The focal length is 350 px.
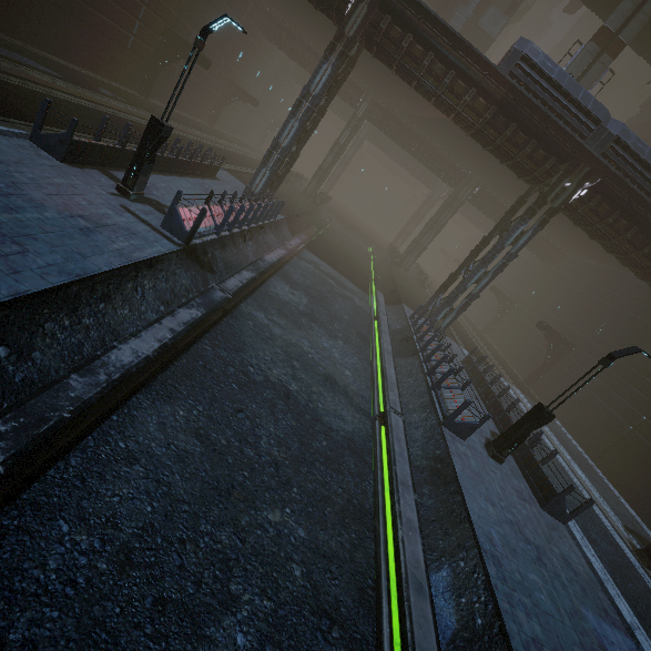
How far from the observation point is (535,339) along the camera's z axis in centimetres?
3425

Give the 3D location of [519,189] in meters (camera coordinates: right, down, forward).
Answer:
(16.30, -11.49, 29.74)

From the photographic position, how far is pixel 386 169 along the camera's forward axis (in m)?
70.2

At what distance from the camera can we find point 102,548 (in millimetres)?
4670

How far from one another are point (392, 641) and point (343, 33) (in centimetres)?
2280

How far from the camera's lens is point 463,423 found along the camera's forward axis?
1192 centimetres

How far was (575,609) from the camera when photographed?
8315mm

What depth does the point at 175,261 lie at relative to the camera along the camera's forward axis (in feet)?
33.5

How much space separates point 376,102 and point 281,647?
40.4 m

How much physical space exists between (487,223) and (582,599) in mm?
51413

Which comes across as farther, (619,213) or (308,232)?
(308,232)

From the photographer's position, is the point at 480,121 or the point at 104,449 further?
the point at 480,121

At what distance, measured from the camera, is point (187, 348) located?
8813 millimetres

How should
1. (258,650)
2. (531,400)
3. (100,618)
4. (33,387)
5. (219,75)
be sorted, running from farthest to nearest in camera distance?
(219,75)
(531,400)
(33,387)
(258,650)
(100,618)

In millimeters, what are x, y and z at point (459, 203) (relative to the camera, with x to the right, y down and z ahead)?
(14347, -13087, 37848)

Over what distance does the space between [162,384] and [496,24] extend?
1973 inches

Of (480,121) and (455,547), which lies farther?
(480,121)

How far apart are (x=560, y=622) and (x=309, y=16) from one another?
36734 millimetres

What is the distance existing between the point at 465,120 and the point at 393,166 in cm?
5425

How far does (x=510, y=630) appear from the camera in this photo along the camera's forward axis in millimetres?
6502

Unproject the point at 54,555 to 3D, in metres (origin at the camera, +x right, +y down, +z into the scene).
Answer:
(-3.28, 2.78, 4.33)

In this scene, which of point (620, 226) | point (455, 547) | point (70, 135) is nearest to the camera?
point (455, 547)

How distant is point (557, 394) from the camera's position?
28.3 meters
